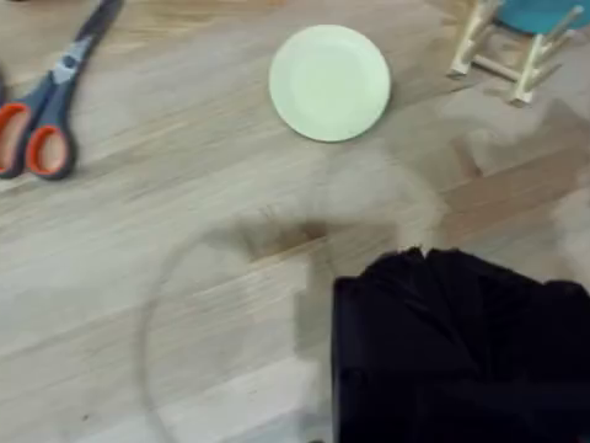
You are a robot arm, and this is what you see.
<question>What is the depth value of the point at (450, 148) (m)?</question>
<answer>0.428 m</answer>
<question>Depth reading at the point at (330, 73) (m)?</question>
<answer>0.430 m</answer>
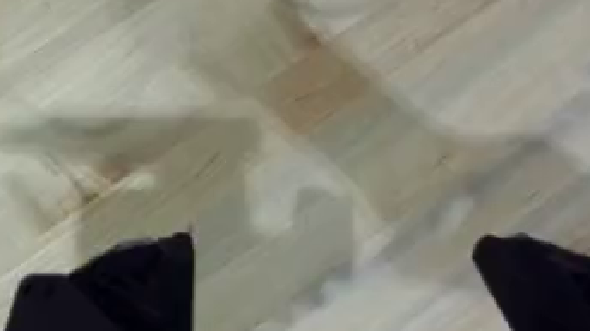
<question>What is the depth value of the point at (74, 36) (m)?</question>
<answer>0.416 m</answer>
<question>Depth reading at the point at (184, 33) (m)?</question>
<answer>0.438 m</answer>
